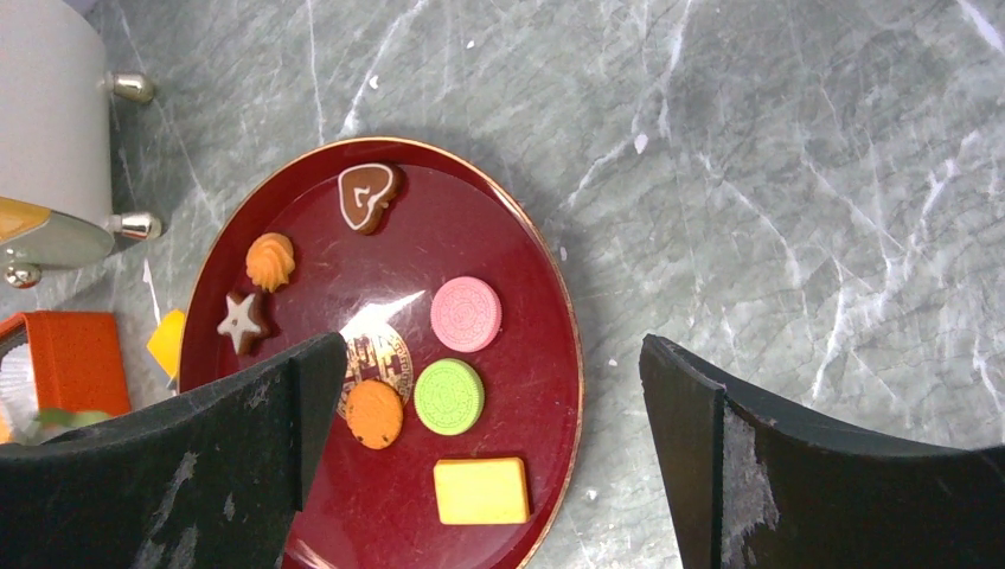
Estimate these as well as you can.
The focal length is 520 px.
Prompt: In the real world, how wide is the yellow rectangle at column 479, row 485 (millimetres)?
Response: roughly 36 mm

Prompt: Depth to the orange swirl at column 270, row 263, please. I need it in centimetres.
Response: Somewhere near 36.4 cm.

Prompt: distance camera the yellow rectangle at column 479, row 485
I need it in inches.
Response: It's roughly 11.5 in from the lens.

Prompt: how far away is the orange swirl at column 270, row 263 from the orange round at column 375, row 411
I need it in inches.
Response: roughly 5.2 in

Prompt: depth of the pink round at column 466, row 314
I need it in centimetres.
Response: Roughly 30.7 cm from the viewpoint.

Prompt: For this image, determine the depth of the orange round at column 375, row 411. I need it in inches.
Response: Estimated at 12.8 in.

